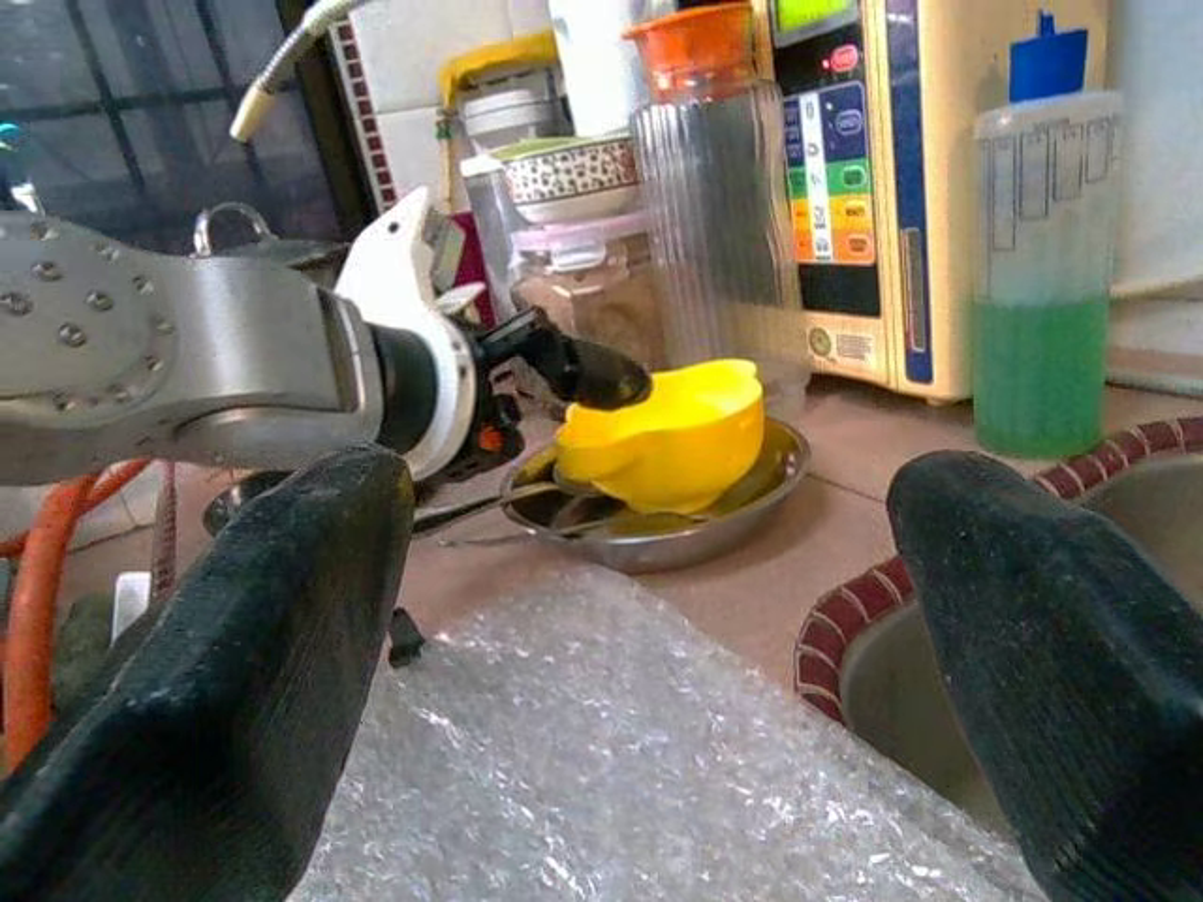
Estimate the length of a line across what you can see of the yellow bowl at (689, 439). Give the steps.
Real span ≈ 10.3 cm
Endpoints: (560, 468), (763, 423)
Span in the image = √((763 - 560)² + (468 - 423)²) = 208 px
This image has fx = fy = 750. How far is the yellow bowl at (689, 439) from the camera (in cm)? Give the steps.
Depth = focal length × real span / span in the image = 750 × 10.3 / 208 = 37.1 cm
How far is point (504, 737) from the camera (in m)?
0.241
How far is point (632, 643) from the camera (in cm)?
27.2
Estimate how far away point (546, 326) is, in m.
0.320
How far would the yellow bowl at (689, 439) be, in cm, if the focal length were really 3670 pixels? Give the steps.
Depth = focal length × real span / span in the image = 3670 × 10.3 / 208 = 181.7 cm
